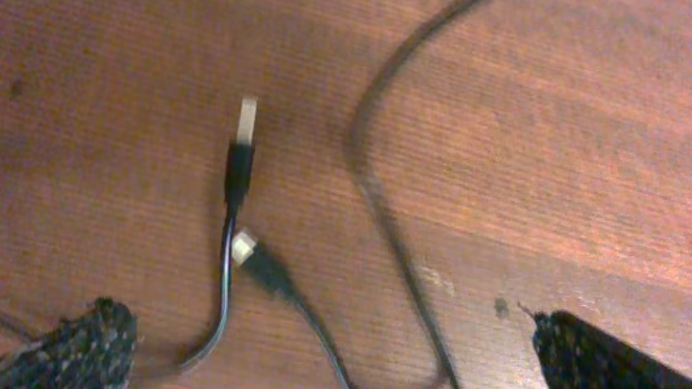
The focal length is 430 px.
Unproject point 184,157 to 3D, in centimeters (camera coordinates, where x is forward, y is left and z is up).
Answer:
(14.1, 5.3, 1.2)

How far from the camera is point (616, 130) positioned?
147 millimetres

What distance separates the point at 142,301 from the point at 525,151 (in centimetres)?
13.7

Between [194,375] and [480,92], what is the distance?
0.134 m

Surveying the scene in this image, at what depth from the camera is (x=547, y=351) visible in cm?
9.7

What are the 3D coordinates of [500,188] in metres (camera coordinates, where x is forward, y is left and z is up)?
(0.145, -0.053, 0.002)

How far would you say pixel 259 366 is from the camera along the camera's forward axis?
142 millimetres

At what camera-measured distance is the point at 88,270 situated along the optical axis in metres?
0.140

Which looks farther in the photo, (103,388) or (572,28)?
(572,28)

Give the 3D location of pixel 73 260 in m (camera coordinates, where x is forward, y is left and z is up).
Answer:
(0.139, 0.089, -0.022)

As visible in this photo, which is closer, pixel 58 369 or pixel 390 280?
pixel 58 369

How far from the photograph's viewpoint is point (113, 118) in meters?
0.140

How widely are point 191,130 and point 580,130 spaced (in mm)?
133

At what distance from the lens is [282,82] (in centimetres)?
14.2

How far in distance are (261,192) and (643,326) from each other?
0.454 ft

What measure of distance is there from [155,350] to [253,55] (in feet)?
0.335

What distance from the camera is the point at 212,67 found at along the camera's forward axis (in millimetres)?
142

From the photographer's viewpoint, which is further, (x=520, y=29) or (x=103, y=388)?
(x=520, y=29)

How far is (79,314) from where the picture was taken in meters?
0.139

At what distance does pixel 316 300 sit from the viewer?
14.2cm

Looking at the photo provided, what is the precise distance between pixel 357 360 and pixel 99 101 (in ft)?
0.397
